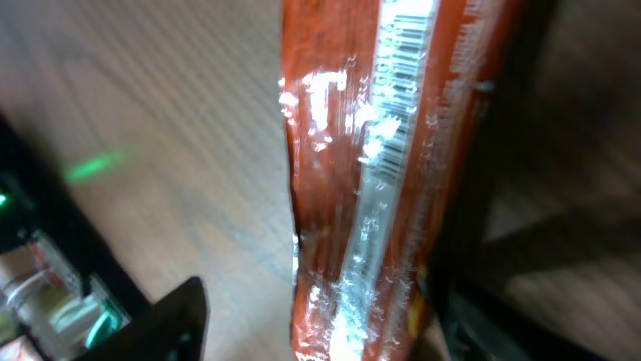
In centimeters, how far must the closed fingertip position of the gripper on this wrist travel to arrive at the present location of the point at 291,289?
4.9

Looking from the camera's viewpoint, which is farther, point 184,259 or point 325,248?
point 184,259

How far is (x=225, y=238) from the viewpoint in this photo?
0.156 meters

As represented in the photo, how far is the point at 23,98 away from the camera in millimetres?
247

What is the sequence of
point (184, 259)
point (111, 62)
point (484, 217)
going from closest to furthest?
point (484, 217)
point (111, 62)
point (184, 259)

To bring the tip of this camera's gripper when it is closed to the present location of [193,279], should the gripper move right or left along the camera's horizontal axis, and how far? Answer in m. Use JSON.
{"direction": "left", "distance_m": 0.033}

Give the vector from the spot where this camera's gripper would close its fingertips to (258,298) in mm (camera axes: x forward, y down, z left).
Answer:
(67, 24, 29)

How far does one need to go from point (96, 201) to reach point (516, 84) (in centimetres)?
27.8

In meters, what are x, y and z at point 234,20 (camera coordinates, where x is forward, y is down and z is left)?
(0.099, -0.048, 0.025)

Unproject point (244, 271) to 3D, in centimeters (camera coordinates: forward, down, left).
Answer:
(15.9, 4.5, 3.6)

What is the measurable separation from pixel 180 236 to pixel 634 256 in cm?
18.7

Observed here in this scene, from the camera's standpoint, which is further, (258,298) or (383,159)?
(258,298)

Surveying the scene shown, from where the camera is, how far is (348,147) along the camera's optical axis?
6.4 centimetres

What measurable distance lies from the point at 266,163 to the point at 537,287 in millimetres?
87

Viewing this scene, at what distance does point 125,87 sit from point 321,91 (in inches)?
5.13

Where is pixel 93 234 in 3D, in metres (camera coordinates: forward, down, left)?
(0.290, 0.049, 0.202)

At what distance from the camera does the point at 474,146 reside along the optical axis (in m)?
0.073

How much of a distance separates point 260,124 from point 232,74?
0.019 metres

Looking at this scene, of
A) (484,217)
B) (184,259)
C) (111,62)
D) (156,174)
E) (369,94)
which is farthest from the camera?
(184,259)

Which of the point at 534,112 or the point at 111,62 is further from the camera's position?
the point at 111,62

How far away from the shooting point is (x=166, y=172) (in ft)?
0.538

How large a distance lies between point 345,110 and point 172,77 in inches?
3.78

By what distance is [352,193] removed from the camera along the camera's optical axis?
0.222 feet

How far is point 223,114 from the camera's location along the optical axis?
119 millimetres

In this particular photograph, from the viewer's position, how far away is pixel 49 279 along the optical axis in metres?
0.324

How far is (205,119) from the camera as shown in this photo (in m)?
0.127

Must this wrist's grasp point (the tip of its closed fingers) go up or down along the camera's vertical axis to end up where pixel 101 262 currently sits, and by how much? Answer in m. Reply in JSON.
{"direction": "down", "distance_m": 0.039}
